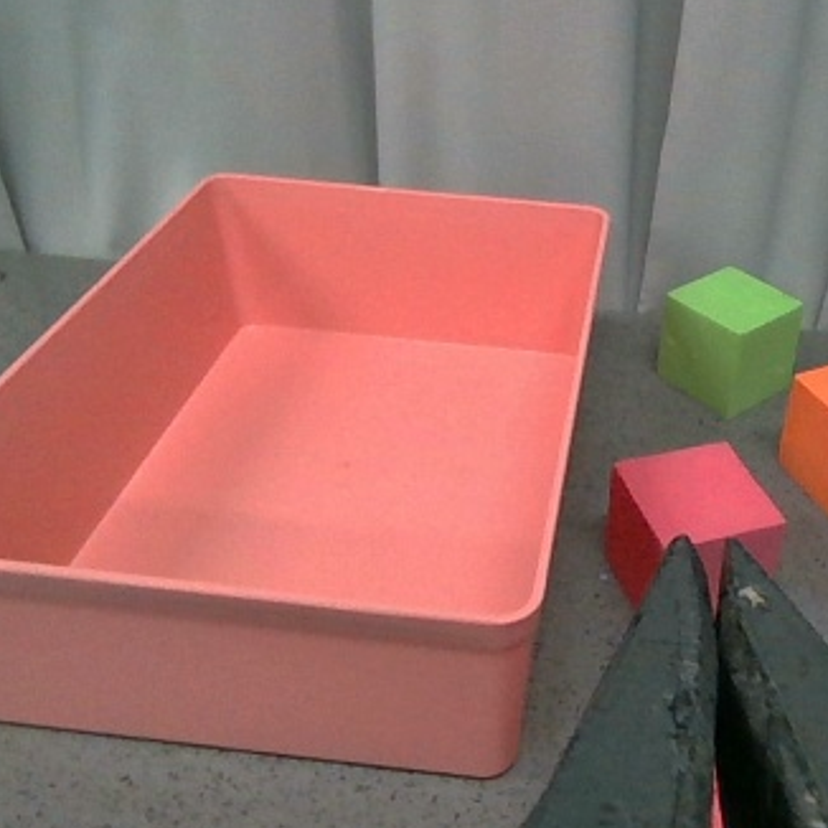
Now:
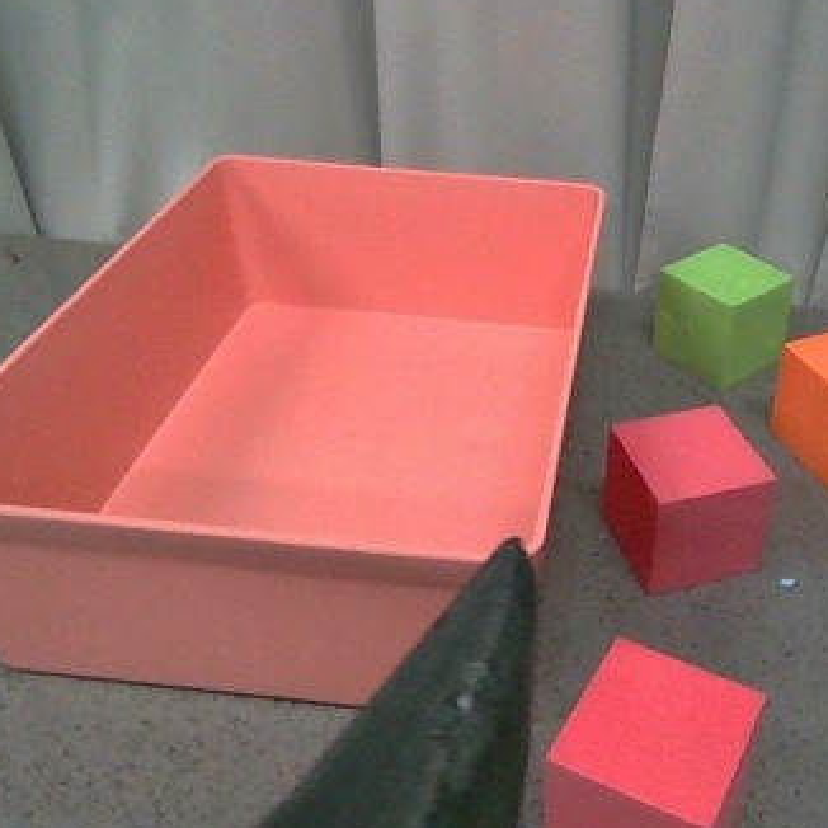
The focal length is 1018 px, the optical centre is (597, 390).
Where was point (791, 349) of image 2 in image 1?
[800, 380]
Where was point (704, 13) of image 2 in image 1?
[713, 30]
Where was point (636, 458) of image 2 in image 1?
[640, 499]
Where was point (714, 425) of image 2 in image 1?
[722, 463]
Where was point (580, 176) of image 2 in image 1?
[583, 197]
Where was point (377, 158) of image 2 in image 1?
[374, 175]
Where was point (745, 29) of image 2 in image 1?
[755, 46]
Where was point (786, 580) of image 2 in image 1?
hidden
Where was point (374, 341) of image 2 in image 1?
[370, 365]
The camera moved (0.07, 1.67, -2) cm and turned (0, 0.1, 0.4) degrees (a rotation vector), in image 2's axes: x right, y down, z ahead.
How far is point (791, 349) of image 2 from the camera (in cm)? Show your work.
In image 1: (800, 380)
Lens distortion: small
Corrected for the turn = (800, 380) rotated by (0, -0.1, -0.4) degrees = (798, 379)
Parallax in y = 379 - 349 = 30 px
Pixels from centre = 379 - 390 = -11 px
Depth = (focal length * move down - pixels from centre * move ahead) / parallax = (1018 * 1.67 - (-11) * (-2)) / 30 = (1700.06 - 22) / 30 = 1678.06 / 30 = 55.9 cm
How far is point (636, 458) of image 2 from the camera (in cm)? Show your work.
In image 1: (640, 499)
Lens distortion: small
Corrected for the turn = (640, 499) rotated by (0, -0.1, -0.4) degrees = (639, 499)
Parallax in y = 499 - 458 = 41 px
Pixels from centre = 499 - 390 = 109 px
Depth = (focal length * move down - pixels from centre * move ahead) / parallax = (1018 * 1.67 - 109 * (-2)) / 41 = (1700.06 - (-218)) / 41 = 1918.06 / 41 = 46.8 cm
